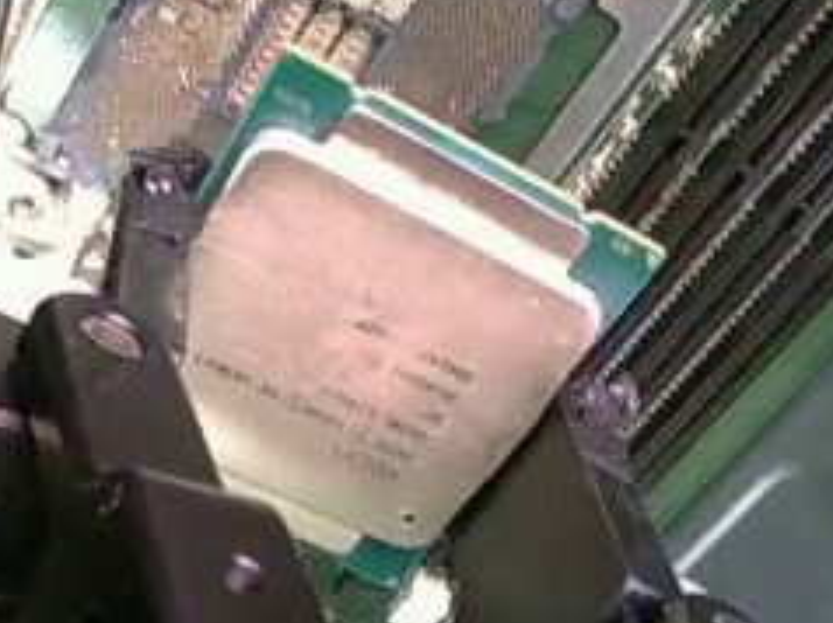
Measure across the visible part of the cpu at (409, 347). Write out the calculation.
Physical span ≈ 4.4 cm
Edge pixels: (196, 223), (535, 421)
Apparent span = √((535 - 196)² + (421 - 223)²) = 393 px
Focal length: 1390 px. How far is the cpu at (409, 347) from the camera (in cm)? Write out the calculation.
Distance from the camera = focal length · physical span / apparent span = 1390 · 4.4 / 393 = 15.6 cm
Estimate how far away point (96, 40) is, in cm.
18.1
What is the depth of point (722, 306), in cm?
19.6
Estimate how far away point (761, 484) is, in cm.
21.0
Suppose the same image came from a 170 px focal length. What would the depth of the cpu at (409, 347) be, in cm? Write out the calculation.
Distance from the camera = focal length · physical span / apparent span = 170 · 4.4 / 393 = 1.9 cm
